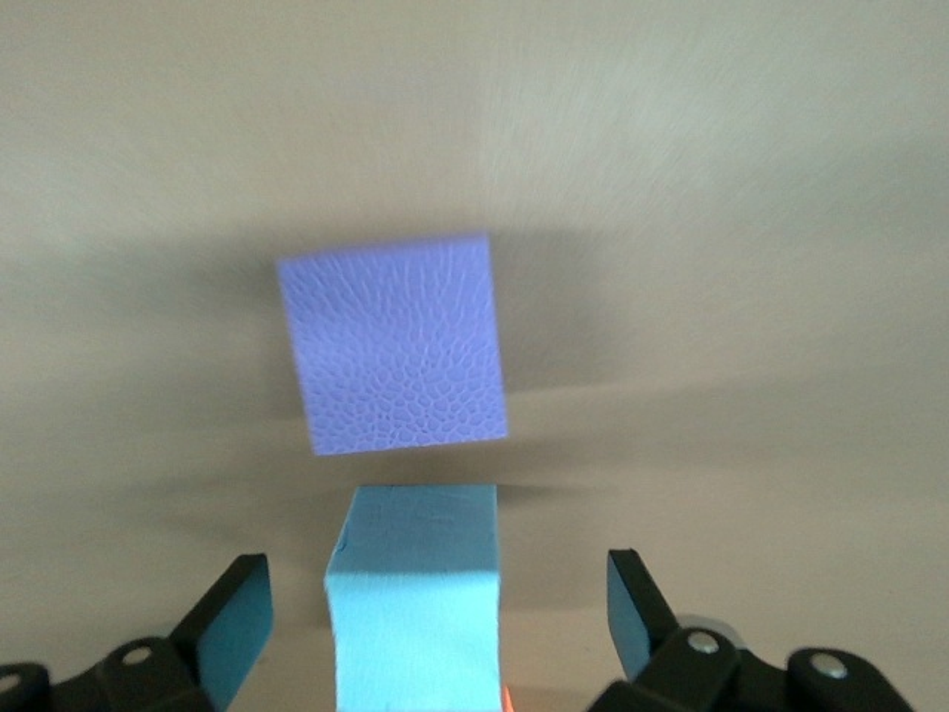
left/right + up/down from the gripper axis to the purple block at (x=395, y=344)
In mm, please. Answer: Go 13 millimeters left and 63 millimeters up.
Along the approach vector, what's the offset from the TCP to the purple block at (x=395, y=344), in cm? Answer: Close to 0.6 centimeters.
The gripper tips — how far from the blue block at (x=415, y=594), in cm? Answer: roughly 1.8 centimeters
